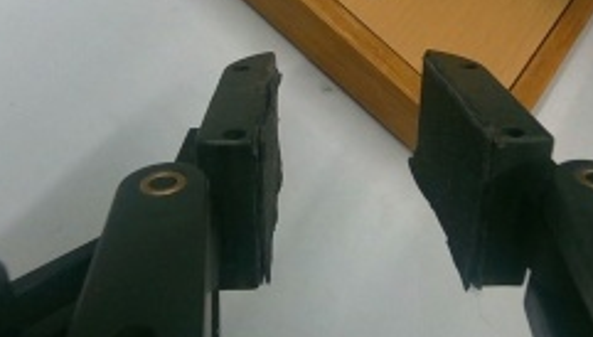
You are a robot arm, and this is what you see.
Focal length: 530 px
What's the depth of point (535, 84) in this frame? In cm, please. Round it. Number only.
18
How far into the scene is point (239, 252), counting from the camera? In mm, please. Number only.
87
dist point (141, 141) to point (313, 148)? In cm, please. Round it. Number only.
5
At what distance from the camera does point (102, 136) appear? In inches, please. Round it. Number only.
6
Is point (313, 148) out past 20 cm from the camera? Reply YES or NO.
NO
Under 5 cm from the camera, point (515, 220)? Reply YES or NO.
NO
